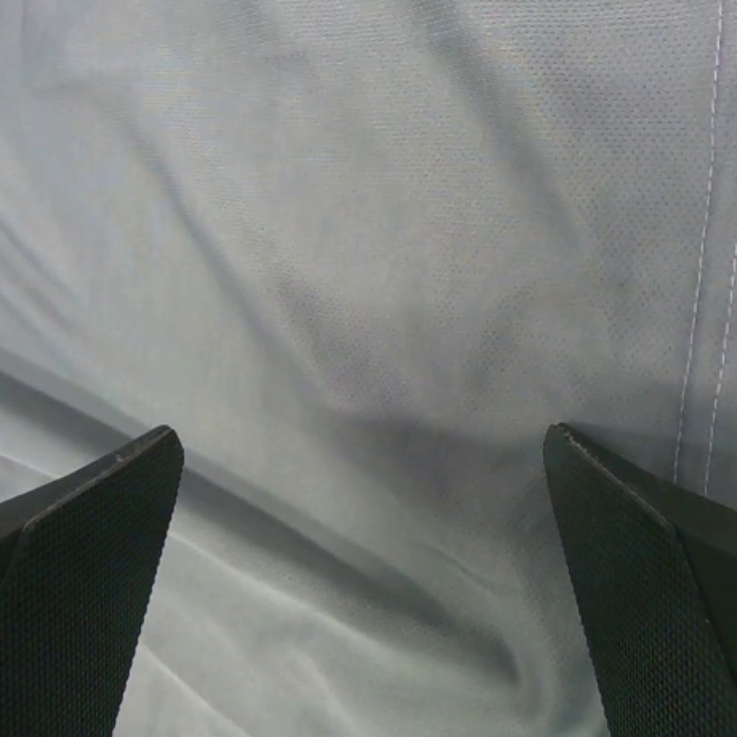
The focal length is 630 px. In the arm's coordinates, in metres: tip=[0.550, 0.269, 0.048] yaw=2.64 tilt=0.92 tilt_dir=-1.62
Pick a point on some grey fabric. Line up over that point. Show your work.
Grey fabric: pixel (359, 228)
Spot straight below the gripper: (404, 423)
Offset right in the picture ≈ -0.011 m
Offset up in the picture ≈ 0.052 m
Picture right, in the arm's axes = (cos(yaw), sin(yaw)) = (cos(2.64), sin(2.64)) = (-0.877, 0.481)
Picture up, in the arm's axes = (-sin(yaw), cos(yaw)) = (-0.481, -0.877)
Move = offset right × picture right + offset up × picture up = -0.011 × (-0.877, 0.481) + 0.052 × (-0.481, -0.877) = (-0.015, -0.051) m
Goal = tip + move = (0.550, 0.269) + (-0.015, -0.051) = (0.535, 0.218) m
Distance to move = √((-0.015)² + (-0.051)²) = 0.053 m
Lined up already (within 0.02 m)? 0.053 ≥ 0.02, so no
